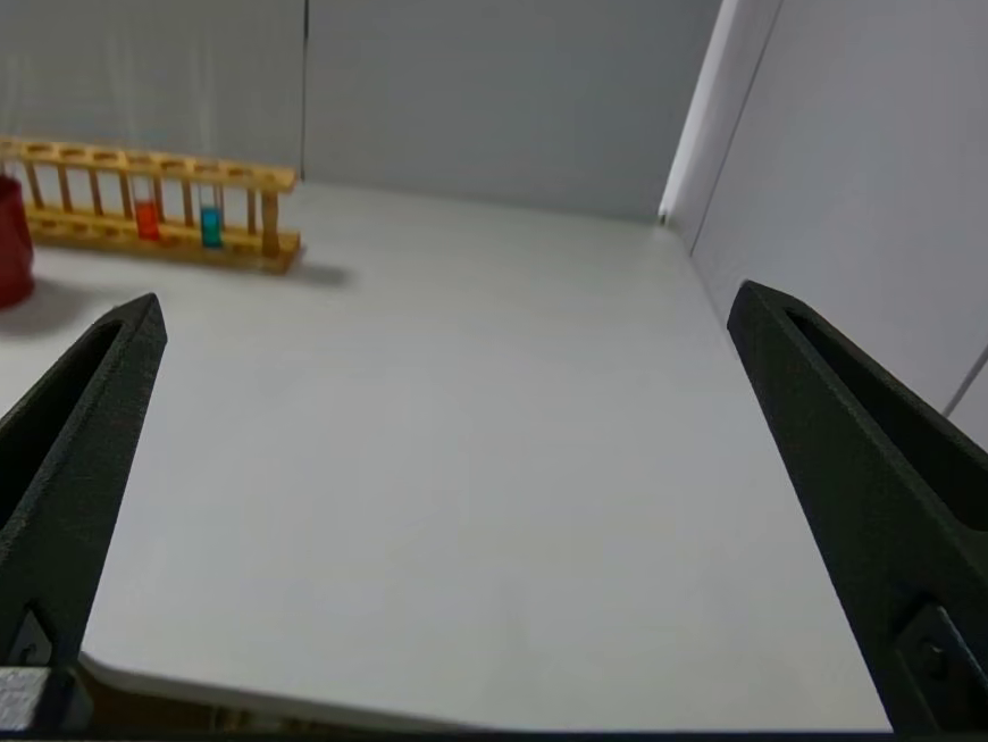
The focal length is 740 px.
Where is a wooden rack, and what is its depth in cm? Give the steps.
Pixel: (261, 249)
Endpoints: (116, 252), (129, 150)
Span in the image = sqrt((129 - 116)**2 + (252 - 150)**2) = 103 px
Physical span ~ 9.1 cm
Depth = focal length * physical span / span in the image = 740 * 9.1 / 103 = 65.4 cm
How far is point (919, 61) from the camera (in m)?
0.423
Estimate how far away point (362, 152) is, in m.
0.815
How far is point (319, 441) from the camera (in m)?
0.484
